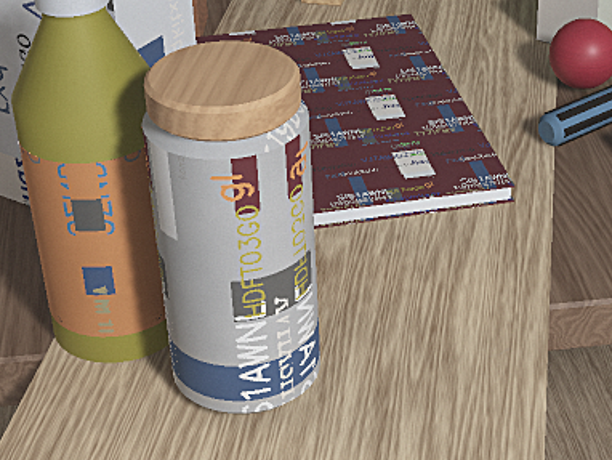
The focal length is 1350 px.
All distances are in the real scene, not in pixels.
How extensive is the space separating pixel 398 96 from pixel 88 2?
0.30m

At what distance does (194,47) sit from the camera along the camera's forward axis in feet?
1.79

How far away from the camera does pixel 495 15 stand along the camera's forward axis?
0.93 m

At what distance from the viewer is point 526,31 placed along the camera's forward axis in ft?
2.96

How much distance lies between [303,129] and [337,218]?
18.6 centimetres

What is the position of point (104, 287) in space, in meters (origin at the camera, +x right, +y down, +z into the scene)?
(-0.088, 0.025, 0.599)

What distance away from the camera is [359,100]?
805 millimetres

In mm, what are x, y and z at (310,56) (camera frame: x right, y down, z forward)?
(3, -110, 857)

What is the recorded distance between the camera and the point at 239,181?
20.35 inches

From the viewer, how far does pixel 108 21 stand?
560 mm

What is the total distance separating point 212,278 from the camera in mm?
542

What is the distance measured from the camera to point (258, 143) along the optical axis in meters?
0.51

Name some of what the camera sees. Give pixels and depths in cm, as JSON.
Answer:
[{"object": "ball", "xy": [583, 53], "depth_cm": 80.0}, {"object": "screwdriver", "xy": [593, 111], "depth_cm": 77.0}]
